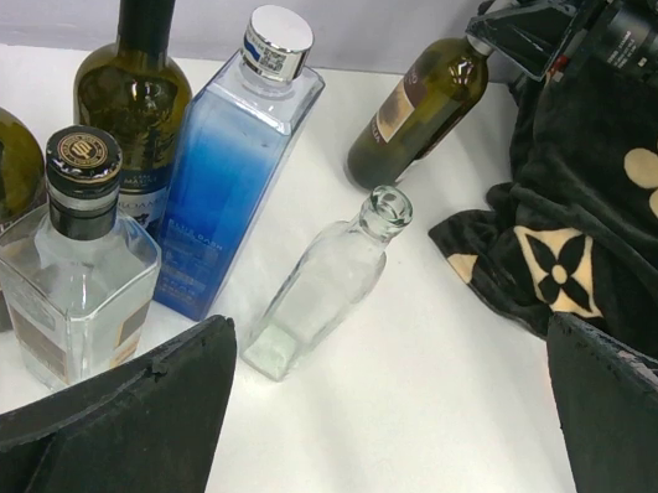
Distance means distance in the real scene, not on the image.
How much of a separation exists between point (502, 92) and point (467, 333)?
1.614 ft

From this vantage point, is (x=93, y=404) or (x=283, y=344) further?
(x=283, y=344)

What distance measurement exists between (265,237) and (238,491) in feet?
0.83

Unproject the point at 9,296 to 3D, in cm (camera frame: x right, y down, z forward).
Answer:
(-18.2, 2.9, 33.1)

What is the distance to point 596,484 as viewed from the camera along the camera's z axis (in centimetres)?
10.5

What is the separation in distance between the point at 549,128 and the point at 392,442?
0.44 m

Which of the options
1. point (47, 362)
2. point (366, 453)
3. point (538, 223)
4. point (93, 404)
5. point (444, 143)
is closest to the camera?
point (93, 404)

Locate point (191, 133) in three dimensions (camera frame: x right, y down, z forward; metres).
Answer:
(-0.078, -0.066, 0.324)

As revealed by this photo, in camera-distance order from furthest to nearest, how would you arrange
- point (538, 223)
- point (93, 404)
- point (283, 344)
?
point (538, 223) → point (283, 344) → point (93, 404)

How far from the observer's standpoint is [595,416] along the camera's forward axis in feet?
0.35

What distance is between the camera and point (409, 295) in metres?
0.62

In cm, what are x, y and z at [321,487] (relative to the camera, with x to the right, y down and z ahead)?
(-0.6, 21.5, 47.7)

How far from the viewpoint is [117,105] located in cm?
36.3

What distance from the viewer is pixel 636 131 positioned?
1.865ft

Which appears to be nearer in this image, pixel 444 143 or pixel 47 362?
pixel 47 362

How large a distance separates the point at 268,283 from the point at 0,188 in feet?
0.92

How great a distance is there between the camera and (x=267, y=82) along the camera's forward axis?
11.60 inches

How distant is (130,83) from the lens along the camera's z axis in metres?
0.36

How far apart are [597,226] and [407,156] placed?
234 millimetres

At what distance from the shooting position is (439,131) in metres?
0.57

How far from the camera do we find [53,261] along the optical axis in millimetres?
292
